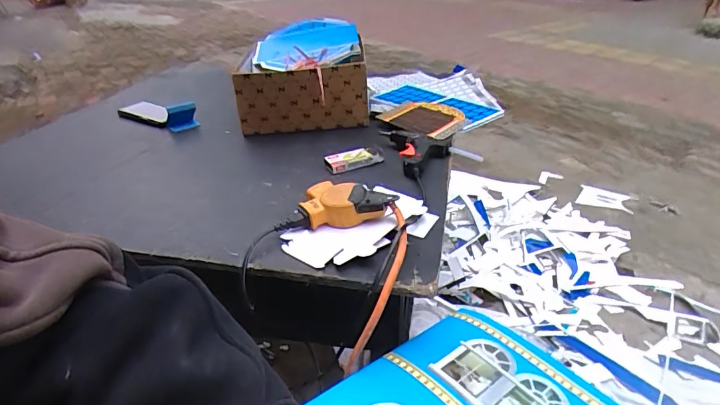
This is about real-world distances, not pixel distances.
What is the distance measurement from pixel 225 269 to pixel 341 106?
1.306 ft

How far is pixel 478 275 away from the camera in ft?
3.77

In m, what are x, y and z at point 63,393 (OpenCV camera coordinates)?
(-0.159, 0.102, 0.229)

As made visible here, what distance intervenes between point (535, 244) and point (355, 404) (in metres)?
1.03

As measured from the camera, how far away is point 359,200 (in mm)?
511

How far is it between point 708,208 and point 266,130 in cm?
153.1

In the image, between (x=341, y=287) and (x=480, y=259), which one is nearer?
(x=341, y=287)

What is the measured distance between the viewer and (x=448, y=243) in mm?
1267

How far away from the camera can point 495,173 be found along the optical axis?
1.83 m

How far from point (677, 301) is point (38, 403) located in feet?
4.22

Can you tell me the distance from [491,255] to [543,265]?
139 millimetres

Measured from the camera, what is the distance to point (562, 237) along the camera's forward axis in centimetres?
133.5

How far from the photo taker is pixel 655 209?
1.53 metres

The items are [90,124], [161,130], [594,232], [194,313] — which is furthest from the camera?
[594,232]

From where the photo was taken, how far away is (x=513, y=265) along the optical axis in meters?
1.23

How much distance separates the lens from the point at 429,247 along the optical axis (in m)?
0.49

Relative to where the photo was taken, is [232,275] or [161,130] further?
[161,130]

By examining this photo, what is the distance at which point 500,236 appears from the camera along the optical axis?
131.8cm

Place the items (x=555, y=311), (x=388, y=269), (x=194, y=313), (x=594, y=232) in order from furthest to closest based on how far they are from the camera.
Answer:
1. (x=594, y=232)
2. (x=555, y=311)
3. (x=388, y=269)
4. (x=194, y=313)

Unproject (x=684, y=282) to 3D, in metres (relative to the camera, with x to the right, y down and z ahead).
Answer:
(0.817, 0.202, 1.171)

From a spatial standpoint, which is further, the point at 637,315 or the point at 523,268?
the point at 523,268

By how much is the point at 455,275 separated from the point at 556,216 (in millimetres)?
481

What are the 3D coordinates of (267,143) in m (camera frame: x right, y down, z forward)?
(-0.167, -0.107, 0.793)
